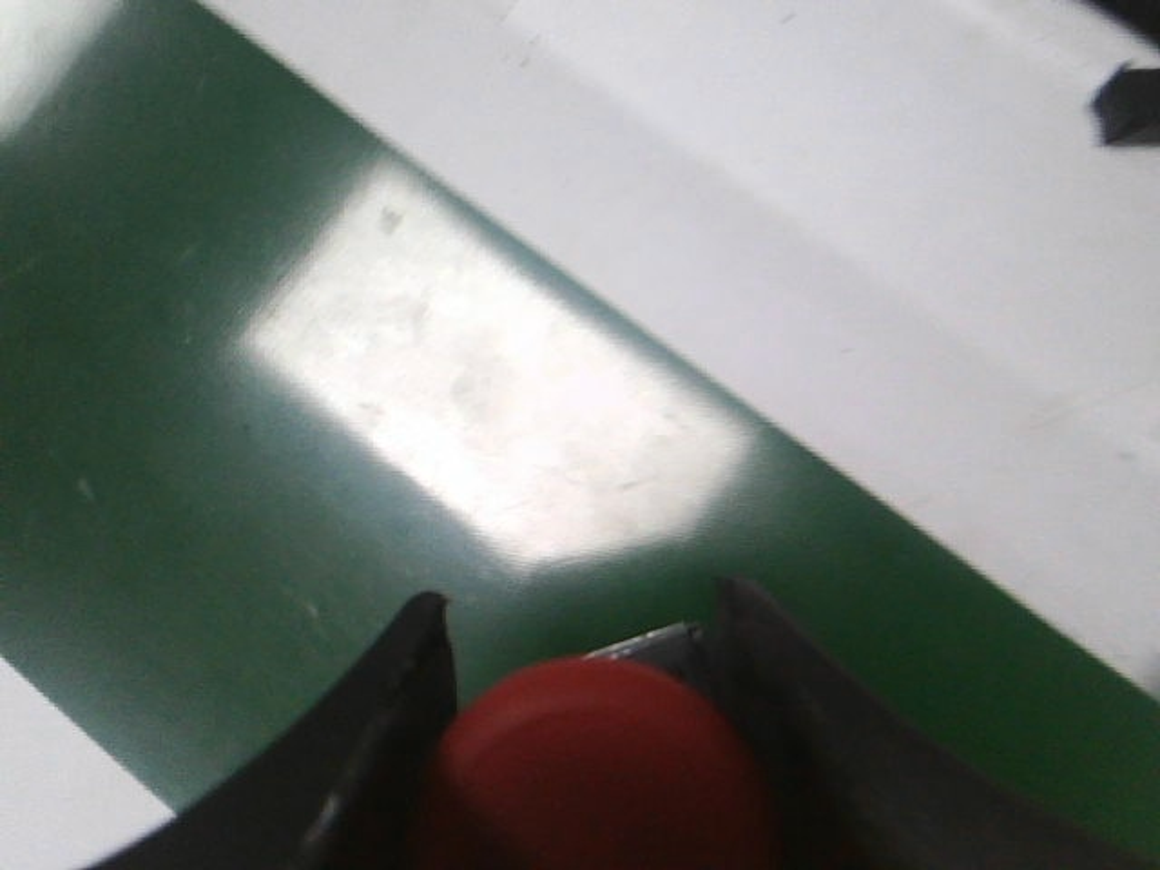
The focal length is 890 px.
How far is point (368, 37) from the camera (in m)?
0.299
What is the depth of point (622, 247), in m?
0.290
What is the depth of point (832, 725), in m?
0.079
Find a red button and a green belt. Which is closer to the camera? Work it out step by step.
Red button: pixel (608, 763), depth ≈ 8.7 cm
Green belt: pixel (220, 546), depth ≈ 20.5 cm
Compare the depths: 8.7 < 20.5
Closer to the camera: red button
